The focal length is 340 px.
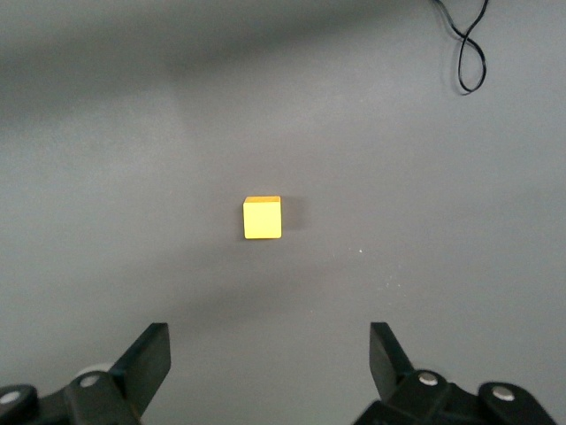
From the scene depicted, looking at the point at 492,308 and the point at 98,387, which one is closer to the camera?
the point at 98,387

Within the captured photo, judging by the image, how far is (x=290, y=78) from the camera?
18.60 inches

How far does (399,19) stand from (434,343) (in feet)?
1.642

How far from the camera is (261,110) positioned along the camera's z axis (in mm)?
481

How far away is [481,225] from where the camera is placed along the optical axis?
52.5 centimetres

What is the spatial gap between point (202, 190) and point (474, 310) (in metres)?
0.474

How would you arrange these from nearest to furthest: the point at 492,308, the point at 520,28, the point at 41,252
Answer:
the point at 520,28
the point at 41,252
the point at 492,308

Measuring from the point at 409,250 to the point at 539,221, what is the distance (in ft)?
0.670

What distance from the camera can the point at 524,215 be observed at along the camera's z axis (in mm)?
522

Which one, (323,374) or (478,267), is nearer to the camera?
(478,267)

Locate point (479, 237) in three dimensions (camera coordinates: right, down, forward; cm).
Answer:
(30.2, 3.7, 52.9)

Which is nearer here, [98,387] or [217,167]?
[98,387]

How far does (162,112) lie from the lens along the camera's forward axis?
479 millimetres

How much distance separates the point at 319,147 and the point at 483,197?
26.1 cm

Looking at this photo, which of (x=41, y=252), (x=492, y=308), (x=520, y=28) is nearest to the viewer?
(x=520, y=28)

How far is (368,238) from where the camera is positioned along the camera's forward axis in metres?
0.526

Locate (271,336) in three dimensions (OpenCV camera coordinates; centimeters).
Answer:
(-2.3, 20.0, 55.9)

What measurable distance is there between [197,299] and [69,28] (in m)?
0.421

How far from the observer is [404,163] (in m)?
0.501

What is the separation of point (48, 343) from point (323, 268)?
464 mm

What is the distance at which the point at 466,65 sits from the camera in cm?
47.3

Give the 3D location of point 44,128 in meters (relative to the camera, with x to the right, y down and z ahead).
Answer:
(-0.341, -0.120, 0.481)

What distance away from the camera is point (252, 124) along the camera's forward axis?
0.485 meters
